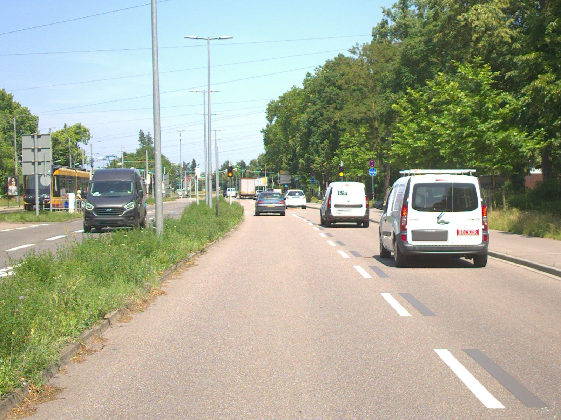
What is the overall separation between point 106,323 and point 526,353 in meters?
4.26

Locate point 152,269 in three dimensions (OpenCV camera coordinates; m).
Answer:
(-1.92, 0.89, 18.11)

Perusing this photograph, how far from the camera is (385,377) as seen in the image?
970 centimetres

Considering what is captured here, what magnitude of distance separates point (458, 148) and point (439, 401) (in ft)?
142

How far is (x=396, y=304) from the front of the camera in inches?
609

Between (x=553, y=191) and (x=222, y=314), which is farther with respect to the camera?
(x=553, y=191)

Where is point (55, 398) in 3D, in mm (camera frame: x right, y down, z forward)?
(-1586, 1323, 8505)

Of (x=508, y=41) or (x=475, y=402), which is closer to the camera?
(x=475, y=402)

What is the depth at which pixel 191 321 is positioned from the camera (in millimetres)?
13401

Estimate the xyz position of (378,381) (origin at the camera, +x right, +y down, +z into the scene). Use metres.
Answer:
(0.76, 1.33, 9.37)

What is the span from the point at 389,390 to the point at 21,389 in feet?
8.82

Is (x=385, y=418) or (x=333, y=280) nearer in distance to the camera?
(x=385, y=418)

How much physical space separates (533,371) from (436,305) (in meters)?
5.50

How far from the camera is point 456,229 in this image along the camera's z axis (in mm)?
21722

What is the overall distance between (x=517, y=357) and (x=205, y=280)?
29.8ft

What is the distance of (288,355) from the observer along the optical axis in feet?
35.3

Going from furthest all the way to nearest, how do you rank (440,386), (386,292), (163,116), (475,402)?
(163,116) > (386,292) > (440,386) > (475,402)

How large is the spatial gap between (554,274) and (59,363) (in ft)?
42.5

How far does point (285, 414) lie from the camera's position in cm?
800

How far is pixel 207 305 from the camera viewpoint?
15.4 m

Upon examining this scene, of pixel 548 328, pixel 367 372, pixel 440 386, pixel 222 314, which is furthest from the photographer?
pixel 222 314

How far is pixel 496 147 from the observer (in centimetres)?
4403

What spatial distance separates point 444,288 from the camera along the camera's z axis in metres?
17.9
